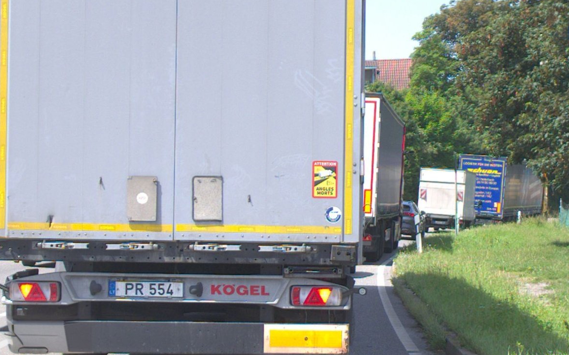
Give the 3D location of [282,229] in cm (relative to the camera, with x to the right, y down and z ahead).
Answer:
(-1, 35, 1136)

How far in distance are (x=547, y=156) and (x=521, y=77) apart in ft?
8.61

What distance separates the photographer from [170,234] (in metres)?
11.2

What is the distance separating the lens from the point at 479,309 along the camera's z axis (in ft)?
59.3

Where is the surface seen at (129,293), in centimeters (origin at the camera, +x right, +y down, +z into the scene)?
(-107, 79, 1139)

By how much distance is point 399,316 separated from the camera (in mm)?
20628

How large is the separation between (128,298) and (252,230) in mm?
1006

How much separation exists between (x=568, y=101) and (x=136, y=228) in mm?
27858

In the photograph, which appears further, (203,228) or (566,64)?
(566,64)

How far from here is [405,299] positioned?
2423 cm

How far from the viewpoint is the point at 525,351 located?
43.6 ft

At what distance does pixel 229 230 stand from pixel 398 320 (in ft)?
29.8

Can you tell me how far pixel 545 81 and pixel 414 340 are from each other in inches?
907

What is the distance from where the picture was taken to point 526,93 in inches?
1823

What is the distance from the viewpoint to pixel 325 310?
13626 millimetres

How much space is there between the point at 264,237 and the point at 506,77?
119 ft

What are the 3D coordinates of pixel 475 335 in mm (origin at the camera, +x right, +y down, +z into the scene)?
(1742, 1433, 15188)

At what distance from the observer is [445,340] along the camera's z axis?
16.1 meters

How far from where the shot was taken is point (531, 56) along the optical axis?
1848 inches
